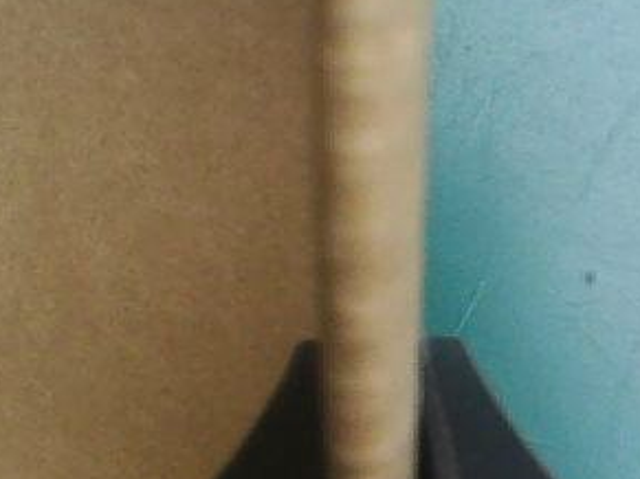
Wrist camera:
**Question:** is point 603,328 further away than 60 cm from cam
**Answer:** no

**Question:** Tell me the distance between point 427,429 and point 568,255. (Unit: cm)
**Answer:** roughly 26.3 cm

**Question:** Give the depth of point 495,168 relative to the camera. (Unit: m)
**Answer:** roughly 0.358 m

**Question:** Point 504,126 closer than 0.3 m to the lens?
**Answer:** no

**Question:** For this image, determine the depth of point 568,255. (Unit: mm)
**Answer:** roughly 350 mm

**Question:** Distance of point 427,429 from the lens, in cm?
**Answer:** roughly 9.7 cm

